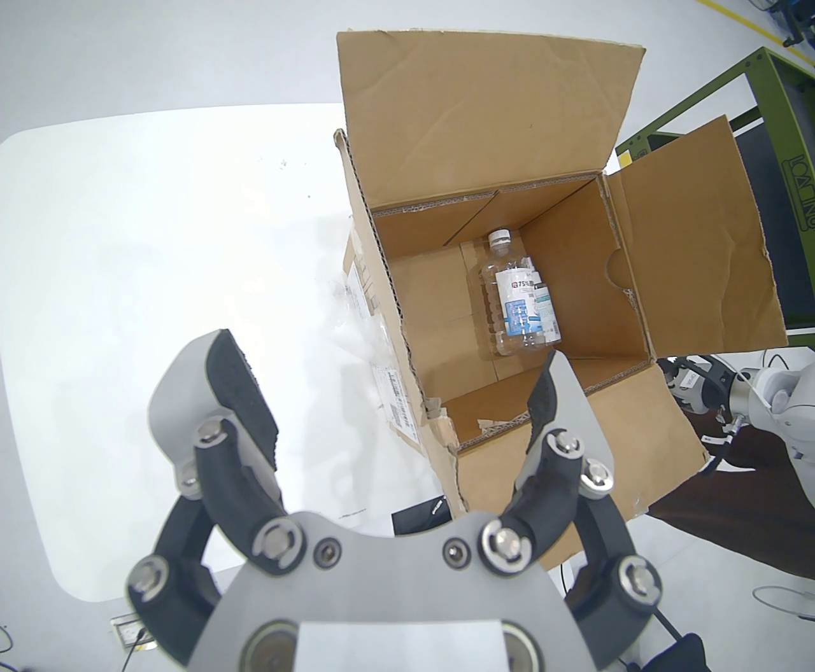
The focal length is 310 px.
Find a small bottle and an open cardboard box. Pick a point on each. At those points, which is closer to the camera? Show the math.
Small bottle: at (545, 310), depth ~ 45.3 cm
Open cardboard box: at (483, 127), depth ~ 26.0 cm
Depths: 26.0 < 45.3
Closer to the camera: open cardboard box
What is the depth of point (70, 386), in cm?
33.1
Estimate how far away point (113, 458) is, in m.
0.337
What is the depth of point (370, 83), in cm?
21.0
